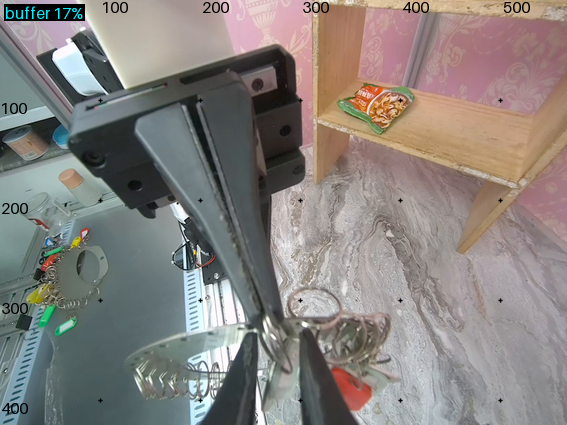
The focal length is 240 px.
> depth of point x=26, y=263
66.6 centimetres
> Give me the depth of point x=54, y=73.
29.5 centimetres
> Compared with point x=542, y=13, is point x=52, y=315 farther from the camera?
yes
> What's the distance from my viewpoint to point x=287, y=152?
13.8 centimetres
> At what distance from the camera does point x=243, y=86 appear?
9.2 centimetres
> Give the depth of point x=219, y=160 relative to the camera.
8.3 centimetres
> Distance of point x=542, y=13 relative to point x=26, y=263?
115.4 centimetres
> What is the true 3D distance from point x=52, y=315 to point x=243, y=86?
77.5 centimetres
